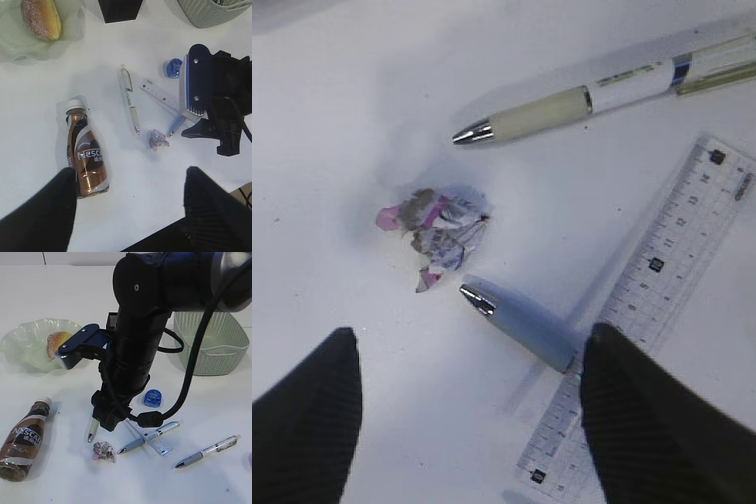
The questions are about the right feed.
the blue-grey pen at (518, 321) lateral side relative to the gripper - Right
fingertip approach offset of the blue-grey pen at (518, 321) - 7.9 cm
